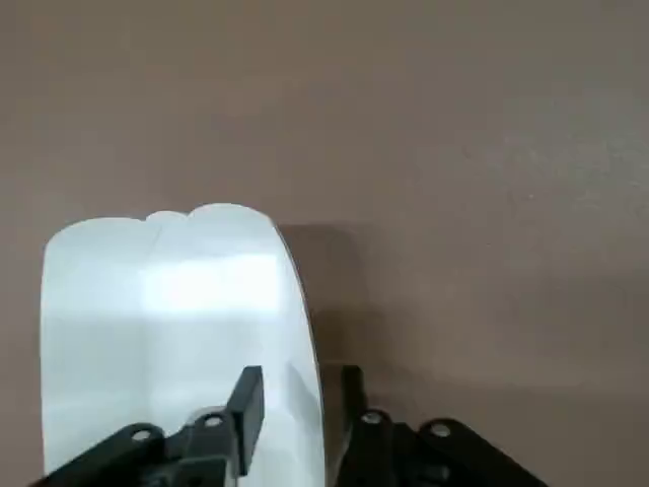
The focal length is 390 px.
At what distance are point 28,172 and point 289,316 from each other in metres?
0.168

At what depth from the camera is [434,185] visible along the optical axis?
0.170 metres

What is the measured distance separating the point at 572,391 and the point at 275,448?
0.405 ft

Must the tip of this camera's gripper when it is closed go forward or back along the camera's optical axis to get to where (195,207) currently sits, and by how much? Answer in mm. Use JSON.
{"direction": "forward", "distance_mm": 35}

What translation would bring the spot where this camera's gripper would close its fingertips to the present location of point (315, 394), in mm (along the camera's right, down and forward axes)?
(5, 5, 2)

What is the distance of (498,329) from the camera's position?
16.2 cm

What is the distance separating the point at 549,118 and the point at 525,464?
142 millimetres

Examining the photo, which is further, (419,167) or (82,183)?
(82,183)

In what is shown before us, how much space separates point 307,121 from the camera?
183 millimetres

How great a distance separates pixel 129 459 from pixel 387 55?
0.178 metres

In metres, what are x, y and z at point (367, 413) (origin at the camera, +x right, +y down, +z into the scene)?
(0.012, 0.047, 0.109)

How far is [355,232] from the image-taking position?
0.577 ft

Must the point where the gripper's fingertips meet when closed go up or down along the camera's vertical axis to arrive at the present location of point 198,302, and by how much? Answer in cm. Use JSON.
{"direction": "up", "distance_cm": 3.0}

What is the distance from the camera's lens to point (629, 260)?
0.507 ft

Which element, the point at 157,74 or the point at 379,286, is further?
the point at 157,74

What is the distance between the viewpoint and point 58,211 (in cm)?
20.6

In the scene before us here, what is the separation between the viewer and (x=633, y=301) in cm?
15.3

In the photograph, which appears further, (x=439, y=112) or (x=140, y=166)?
(x=140, y=166)

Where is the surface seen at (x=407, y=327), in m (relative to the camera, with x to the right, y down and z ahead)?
(0.035, 0.035, 0.169)

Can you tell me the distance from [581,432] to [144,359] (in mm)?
183

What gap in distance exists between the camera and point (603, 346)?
0.155 metres

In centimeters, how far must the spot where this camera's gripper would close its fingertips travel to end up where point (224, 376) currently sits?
3.8

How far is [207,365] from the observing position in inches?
6.70

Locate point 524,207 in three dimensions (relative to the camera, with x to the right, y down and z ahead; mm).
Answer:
(83, -16, 163)

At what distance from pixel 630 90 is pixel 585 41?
0.027m
